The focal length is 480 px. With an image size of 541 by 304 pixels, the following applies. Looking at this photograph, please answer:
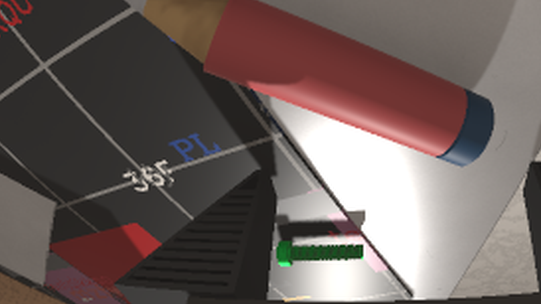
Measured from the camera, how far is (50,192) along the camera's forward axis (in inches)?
7.12

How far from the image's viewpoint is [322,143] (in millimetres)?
137

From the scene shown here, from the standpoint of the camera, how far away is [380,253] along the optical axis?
0.18 meters

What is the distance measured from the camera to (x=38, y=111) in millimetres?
146

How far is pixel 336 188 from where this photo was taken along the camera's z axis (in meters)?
0.15

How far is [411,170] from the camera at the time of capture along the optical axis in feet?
0.46

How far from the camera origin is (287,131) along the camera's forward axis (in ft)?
0.45

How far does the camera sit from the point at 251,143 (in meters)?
0.14
